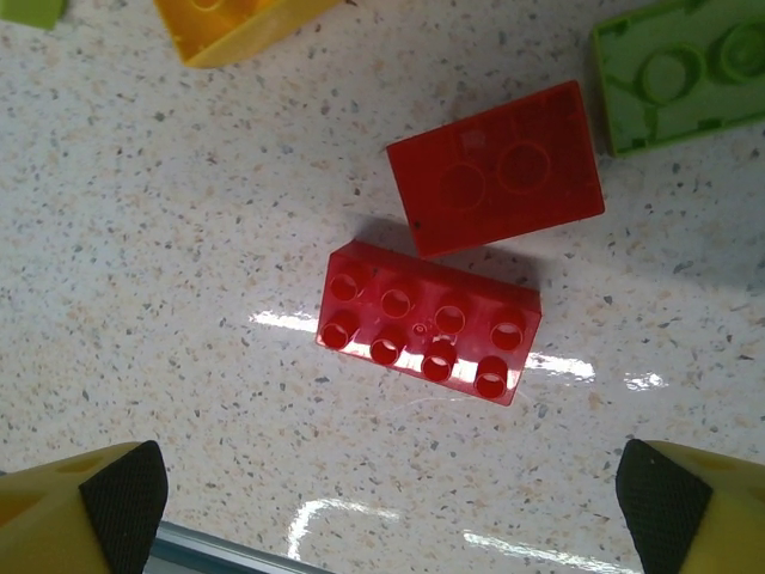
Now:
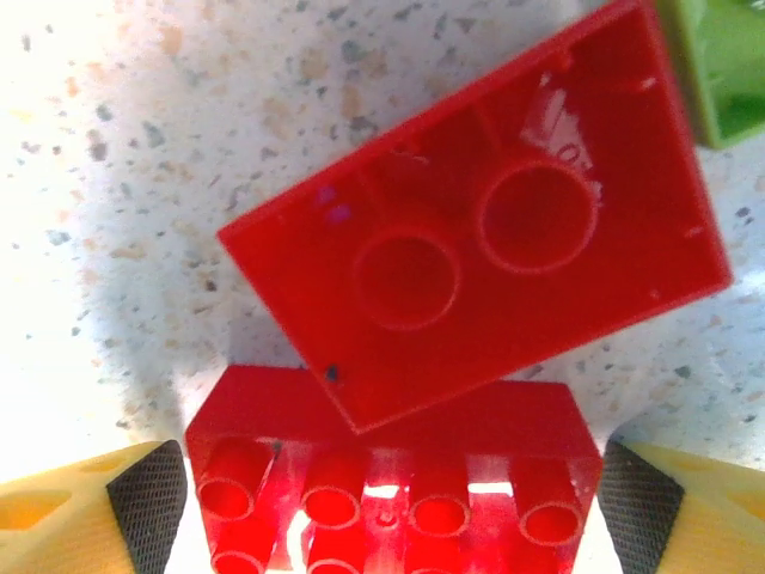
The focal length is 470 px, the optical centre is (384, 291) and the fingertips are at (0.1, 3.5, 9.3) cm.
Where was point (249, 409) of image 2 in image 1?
[364, 253]
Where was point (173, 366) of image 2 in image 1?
[321, 235]
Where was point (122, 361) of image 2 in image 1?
[294, 227]
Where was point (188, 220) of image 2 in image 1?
[357, 153]
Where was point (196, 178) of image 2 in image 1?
[368, 133]
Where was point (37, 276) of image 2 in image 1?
[268, 169]
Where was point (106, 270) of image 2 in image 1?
[305, 173]
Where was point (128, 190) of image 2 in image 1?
[332, 132]
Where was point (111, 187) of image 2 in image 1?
[324, 128]
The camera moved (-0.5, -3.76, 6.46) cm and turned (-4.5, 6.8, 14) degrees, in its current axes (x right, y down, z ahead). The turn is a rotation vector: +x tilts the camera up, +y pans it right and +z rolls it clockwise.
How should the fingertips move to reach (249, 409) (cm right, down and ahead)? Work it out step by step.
Match in image 1: (364, 253)
Lens distortion: small
Without the rotation = (364, 253) rotated by (4.5, -6.8, -14) degrees = (294, 228)
Disparity in y = 228 - 409 = -181 px
Pixels from centre = 228 - 291 = -63 px
Depth = (focal length * move down - pixels from centre * move ahead) / disparity = (470 * (-3.76) - (-63) * 6.46) / (-181) = (-1767.2 - (-406.98)) / (-181) = -1360.22 / (-181) = 7.5 cm
Right of the camera = (x - centre x) * depth / focal length = (249 - 384) * 7.5 / 470 = -2.2 cm
Down from the camera = (y - centre y) * depth / focal length = (409 - 291) * 7.5 / 470 = 1.9 cm
From the fingertips = (right, down, depth) - fingertips = (-2.2, 1.9, 7.5) - (0.1, 3.5, 9.3) = (-2.3, -1.6, -1.8) cm
Between the fingers? no
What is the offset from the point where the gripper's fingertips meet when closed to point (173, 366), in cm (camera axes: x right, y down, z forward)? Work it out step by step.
Match in image 1: (321, 235)
Lens distortion: small
Without the rotation = (321, 235) rotated by (4.5, -6.8, -14) degrees = (246, 220)
Disparity in y = 220 - 366 = -146 px
Pixels from centre = 220 - 291 = -71 px
Depth = (focal length * move down - pixels from centre * move ahead) / disparity = (470 * (-3.76) - (-71) * 6.46) / (-146) = (-1767.2 - (-458.66)) / (-146) = -1308.54 / (-146) = 9.0 cm
Right of the camera = (x - centre x) * depth / focal length = (173 - 384) * 9.0 / 470 = -4.0 cm
Down from the camera = (y - centre y) * depth / focal length = (366 - 291) * 9.0 / 470 = 1.4 cm
From the fingertips = (right, down, depth) - fingertips = (-4.0, 1.4, 9.0) - (0.1, 3.5, 9.3) = (-4.1, -2.1, -0.3) cm
Between the fingers? no
